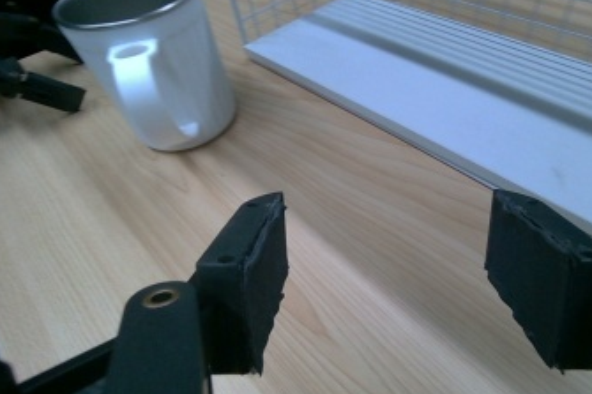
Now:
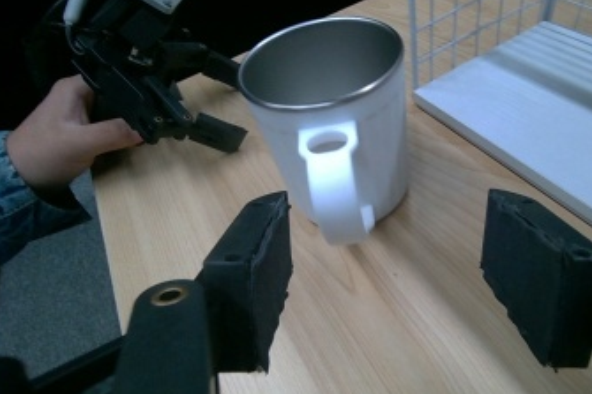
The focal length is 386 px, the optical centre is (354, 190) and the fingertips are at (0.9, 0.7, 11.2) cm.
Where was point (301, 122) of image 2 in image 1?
[109, 38]
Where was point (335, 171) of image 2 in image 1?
[136, 70]
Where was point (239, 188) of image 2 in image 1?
[88, 137]
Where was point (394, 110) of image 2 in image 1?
[196, 34]
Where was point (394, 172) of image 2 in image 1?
[211, 92]
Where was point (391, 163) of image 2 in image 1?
[206, 84]
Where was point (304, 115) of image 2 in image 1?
[112, 32]
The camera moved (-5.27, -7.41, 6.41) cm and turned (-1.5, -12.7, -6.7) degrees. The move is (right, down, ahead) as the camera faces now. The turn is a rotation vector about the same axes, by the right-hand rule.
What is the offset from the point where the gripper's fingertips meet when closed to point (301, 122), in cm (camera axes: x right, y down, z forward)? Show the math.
Same point in image 1: (109, 38)
Lens distortion: small
With the camera's turn undone = (109, 38) rotated by (1.5, 12.7, 6.7) degrees = (231, 22)
Disparity in y = 22 - 122 = -100 px
Pixels from centre = 22 - 190 = -168 px
Depth = (focal length * move down - pixels from centre * move ahead) / disparity = (386 * (-7.41) - (-168) * 6.41) / (-100) = (-2860.26 - (-1076.88)) / (-100) = -1783.38 / (-100) = 17.8 cm
Right of the camera = (x - centre x) * depth / focal length = (301 - 354) * 17.8 / 386 = -2.4 cm
Down from the camera = (y - centre y) * depth / focal length = (122 - 190) * 17.8 / 386 = -3.1 cm
From the fingertips = (right, down, depth) - fingertips = (-2.4, -3.1, 17.8) - (0.9, 0.7, 11.2) = (-3.3, -3.8, 6.6) cm
If I closed now, would that point be between the fingertips? no
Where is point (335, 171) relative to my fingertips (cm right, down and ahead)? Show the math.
Same point in image 1: (136, 70)
Lens distortion: small
With the camera's turn undone = (136, 70) rotated by (1.5, 12.7, 6.7) degrees = (251, 52)
Disparity in y = 52 - 171 = -119 px
Pixels from centre = 52 - 190 = -138 px
Depth = (focal length * move down - pixels from centre * move ahead) / disparity = (386 * (-7.41) - (-138) * 6.41) / (-119) = (-2860.26 - (-884.58)) / (-119) = -1975.68 / (-119) = 16.6 cm
Right of the camera = (x - centre x) * depth / focal length = (335 - 354) * 16.6 / 386 = -0.8 cm
Down from the camera = (y - centre y) * depth / focal length = (171 - 190) * 16.6 / 386 = -0.8 cm
From the fingertips = (right, down, depth) - fingertips = (-0.8, -0.8, 16.6) - (0.9, 0.7, 11.2) = (-1.7, -1.5, 5.4) cm
If I closed now, would that point be between the fingertips? no
